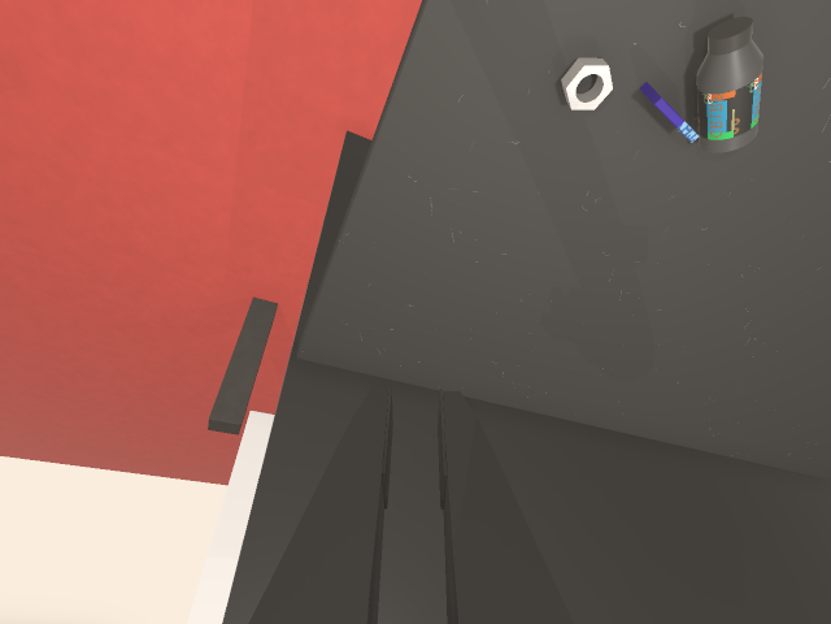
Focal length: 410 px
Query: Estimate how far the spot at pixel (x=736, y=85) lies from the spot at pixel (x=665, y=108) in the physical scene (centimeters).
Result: 5.4
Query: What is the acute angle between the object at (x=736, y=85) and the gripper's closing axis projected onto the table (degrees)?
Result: 61
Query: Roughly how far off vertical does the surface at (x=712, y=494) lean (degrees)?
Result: 0
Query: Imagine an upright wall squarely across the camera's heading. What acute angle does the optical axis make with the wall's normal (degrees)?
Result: 41
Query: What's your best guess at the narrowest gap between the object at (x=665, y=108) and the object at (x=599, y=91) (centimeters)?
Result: 3.5
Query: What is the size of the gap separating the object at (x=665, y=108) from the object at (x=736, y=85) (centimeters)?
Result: 0.6
